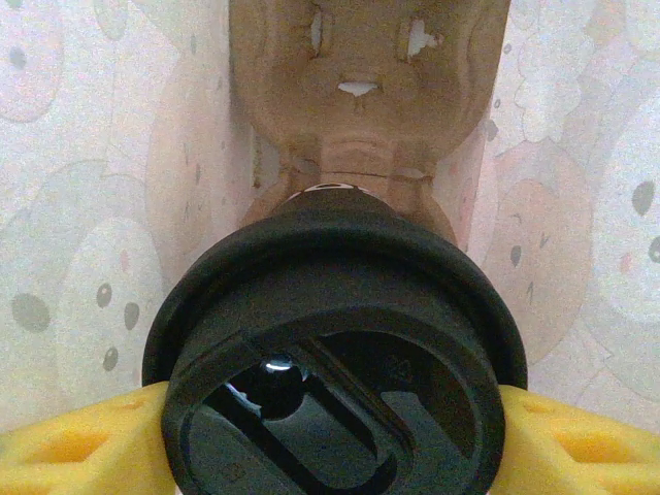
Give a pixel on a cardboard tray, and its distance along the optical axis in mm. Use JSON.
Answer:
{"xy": [361, 93], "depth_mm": 173}

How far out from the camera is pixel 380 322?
0.227 ft

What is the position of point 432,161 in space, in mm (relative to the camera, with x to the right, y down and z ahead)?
(45, -39, 177)

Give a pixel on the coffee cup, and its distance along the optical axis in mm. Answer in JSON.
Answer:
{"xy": [335, 309], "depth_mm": 68}

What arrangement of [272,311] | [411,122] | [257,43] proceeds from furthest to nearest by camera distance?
[411,122]
[257,43]
[272,311]

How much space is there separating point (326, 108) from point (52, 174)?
122mm

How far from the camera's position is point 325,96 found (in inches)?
6.83

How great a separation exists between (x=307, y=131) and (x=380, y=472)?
136 mm

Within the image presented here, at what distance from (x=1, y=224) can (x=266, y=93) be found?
123mm

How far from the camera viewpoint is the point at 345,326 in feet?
0.226

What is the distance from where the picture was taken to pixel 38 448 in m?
0.066

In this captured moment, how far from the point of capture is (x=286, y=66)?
165mm

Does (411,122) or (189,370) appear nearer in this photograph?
(189,370)

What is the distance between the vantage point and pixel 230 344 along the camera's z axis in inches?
2.72

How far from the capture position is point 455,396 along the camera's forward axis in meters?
0.075

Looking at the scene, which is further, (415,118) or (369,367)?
(415,118)

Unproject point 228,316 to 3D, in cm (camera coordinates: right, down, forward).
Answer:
(-1.9, 1.2, 7.6)

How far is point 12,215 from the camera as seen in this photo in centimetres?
6.6

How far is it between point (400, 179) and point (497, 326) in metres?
0.109
